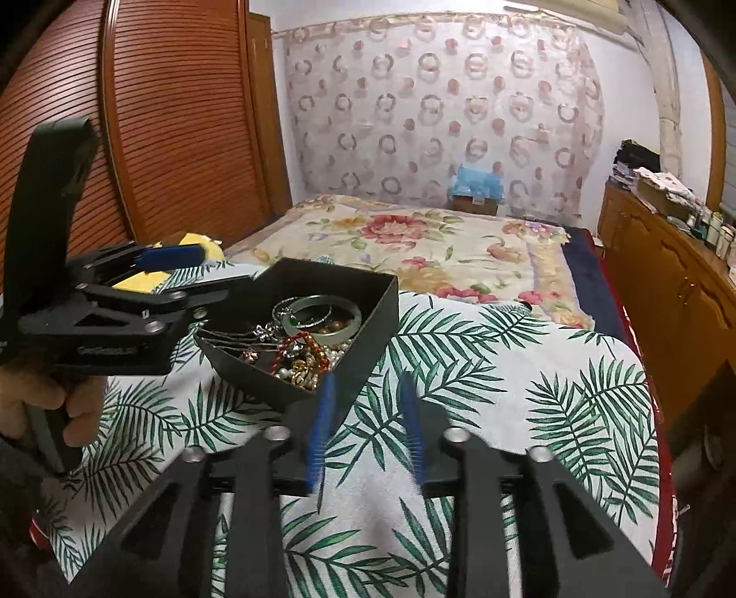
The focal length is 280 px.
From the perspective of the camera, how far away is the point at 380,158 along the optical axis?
1880mm

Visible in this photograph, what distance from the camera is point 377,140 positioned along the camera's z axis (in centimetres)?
179.8

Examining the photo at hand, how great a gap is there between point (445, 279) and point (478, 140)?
4.582 feet

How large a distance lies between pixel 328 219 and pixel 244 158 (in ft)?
1.663

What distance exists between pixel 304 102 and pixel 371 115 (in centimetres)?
56.9

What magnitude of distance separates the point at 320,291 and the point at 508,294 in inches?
25.35

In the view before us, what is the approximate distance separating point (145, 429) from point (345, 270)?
248mm

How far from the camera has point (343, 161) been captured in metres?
1.983

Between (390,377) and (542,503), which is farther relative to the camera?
(390,377)

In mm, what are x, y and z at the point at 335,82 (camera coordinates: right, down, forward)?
(-227, -1668, 1577)

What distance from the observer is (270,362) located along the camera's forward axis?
244 millimetres

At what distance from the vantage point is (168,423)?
7.66 inches

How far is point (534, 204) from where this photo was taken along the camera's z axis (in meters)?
1.631

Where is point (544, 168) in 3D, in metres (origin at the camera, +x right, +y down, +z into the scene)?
(1.199, -0.951, 1.456)

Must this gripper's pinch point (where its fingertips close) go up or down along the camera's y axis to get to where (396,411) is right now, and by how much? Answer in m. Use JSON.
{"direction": "down", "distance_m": 0.038}

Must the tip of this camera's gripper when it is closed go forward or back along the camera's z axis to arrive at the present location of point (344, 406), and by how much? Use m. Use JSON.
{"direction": "forward", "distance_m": 0.063}

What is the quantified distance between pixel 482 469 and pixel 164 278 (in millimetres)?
784

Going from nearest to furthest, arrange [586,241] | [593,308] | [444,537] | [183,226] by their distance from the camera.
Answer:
[444,537], [593,308], [183,226], [586,241]

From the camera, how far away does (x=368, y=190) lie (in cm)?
207.1

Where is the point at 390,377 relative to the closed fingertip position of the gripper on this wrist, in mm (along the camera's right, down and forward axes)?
(18, 18, 95)

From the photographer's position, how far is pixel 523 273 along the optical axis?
0.830 meters

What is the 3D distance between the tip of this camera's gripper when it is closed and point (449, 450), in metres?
0.062

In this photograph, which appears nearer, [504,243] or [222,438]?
[222,438]

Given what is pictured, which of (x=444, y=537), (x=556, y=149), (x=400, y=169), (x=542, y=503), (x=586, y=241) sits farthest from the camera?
(x=400, y=169)

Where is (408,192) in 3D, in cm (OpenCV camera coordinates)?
(31.0, -87.5, 197.5)

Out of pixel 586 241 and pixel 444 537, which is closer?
pixel 444 537

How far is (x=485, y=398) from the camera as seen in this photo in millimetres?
197
